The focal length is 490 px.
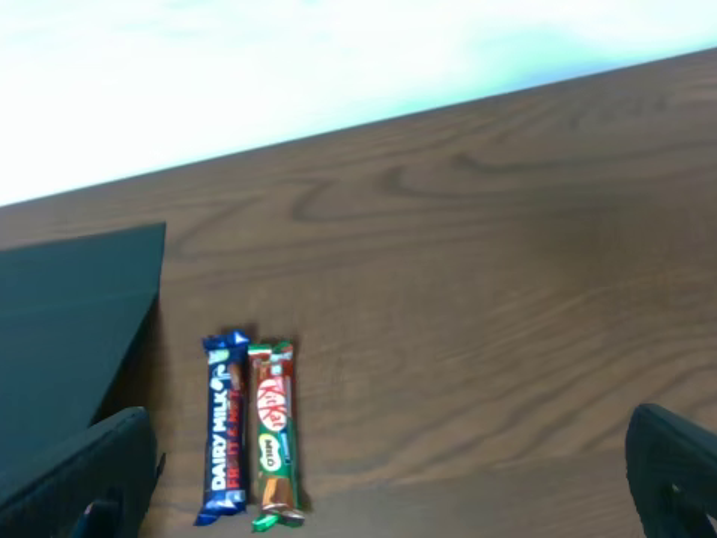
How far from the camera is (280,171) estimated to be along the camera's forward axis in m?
0.511

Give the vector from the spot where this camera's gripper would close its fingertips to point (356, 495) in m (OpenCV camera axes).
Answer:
(-0.006, 0.136, 0.270)

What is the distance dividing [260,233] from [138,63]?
0.190 m

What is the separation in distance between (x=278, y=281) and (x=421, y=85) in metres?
0.246

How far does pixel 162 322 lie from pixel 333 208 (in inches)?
7.61

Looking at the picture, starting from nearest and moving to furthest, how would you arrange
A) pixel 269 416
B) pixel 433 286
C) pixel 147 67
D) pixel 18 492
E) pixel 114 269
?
pixel 18 492, pixel 269 416, pixel 433 286, pixel 147 67, pixel 114 269

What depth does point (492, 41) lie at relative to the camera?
1.503ft

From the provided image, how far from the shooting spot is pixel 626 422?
1.139 feet

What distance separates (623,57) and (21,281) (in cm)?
66.2

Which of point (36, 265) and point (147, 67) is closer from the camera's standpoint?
point (147, 67)

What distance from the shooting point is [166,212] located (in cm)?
51.7

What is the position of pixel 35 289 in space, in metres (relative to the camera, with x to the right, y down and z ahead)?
(-0.324, 0.020, 0.501)

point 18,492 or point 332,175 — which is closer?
point 18,492

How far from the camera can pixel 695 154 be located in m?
0.427

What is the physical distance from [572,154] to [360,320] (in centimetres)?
25.6

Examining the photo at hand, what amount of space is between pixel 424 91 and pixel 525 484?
378mm

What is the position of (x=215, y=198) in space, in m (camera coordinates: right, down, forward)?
(-0.147, -0.074, 0.512)

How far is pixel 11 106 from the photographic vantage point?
47.8 centimetres

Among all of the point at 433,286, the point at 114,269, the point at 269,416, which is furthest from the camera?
the point at 114,269

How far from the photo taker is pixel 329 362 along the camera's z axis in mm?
413

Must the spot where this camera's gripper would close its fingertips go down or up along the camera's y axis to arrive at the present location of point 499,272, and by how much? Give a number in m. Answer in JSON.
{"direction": "up", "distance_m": 0.031}

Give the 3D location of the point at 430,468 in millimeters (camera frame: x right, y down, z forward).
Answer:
(55, 150, 362)

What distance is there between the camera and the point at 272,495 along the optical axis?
0.359 meters

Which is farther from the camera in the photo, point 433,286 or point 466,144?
point 466,144

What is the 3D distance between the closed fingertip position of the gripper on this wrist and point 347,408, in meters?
0.309

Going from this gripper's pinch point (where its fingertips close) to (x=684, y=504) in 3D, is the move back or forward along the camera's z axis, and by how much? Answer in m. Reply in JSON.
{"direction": "back", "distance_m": 0.021}

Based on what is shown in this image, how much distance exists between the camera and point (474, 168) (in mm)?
466
